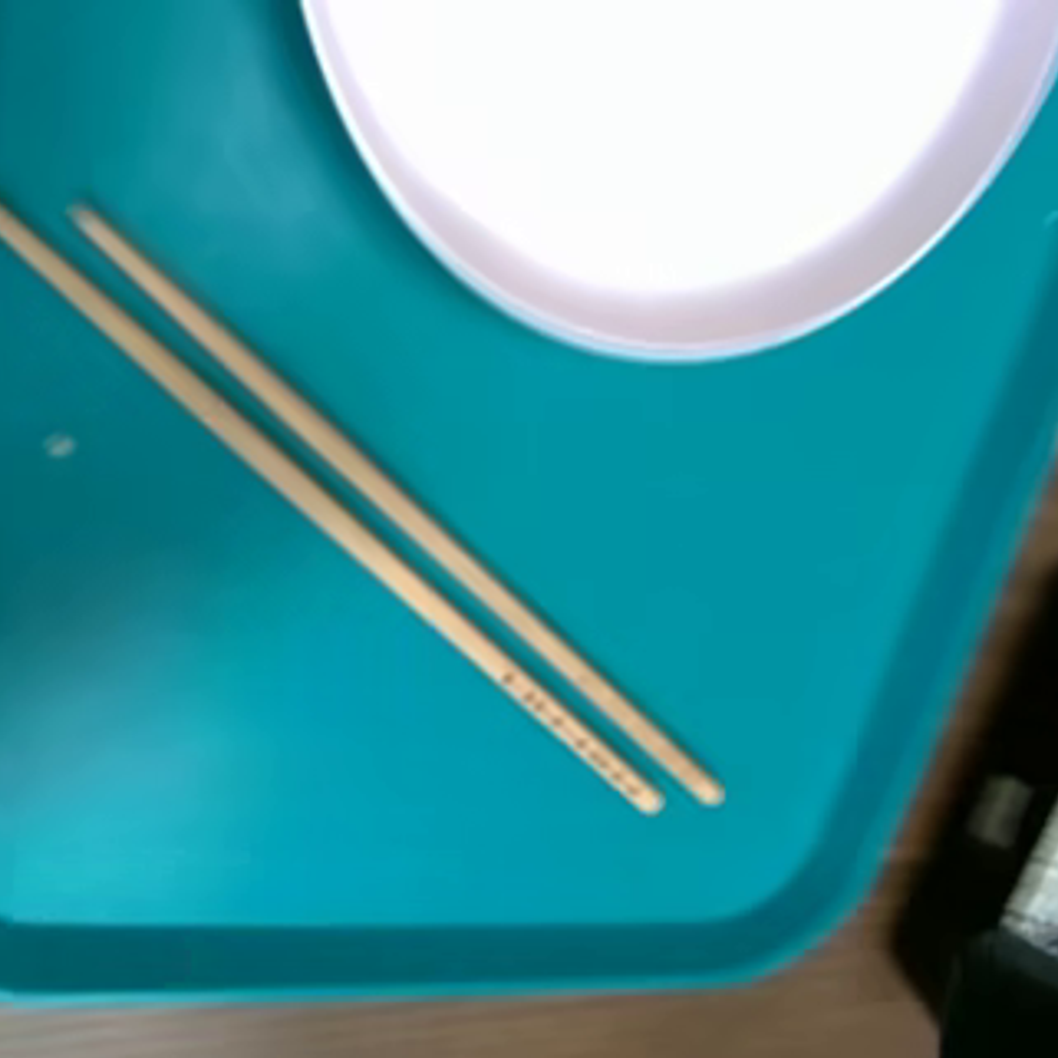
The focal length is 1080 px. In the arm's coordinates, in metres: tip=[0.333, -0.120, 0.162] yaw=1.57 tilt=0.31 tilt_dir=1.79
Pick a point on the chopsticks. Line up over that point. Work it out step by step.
Chopsticks: pixel (324, 505)
Spot straight below the gripper: (210, 470)
Gap right in the picture: about 0.027 m
Gap up in the picture: about -0.011 m
Picture right, in the arm's axes = (cos(yaw), sin(yaw)) = (cos(1.57), sin(1.57)) = (0.001, 1.000)
Picture up, in the arm's axes = (-sin(yaw), cos(yaw)) = (-1.000, 0.001)
Move = gap right * picture right + gap up * picture up = 0.027 * (0.001, 1.000) + (-0.011) * (-1.000, 0.001) = (0.011, 0.027) m
New position = tip + move = (0.333, -0.120) + (0.011, 0.027) = (0.344, -0.093) m
Distance to move = sqrt(0.011^2 + 0.027^2) = 0.029 m
Lined up to begin with (within 0.02 m)? 0.029 >= 0.02, so no
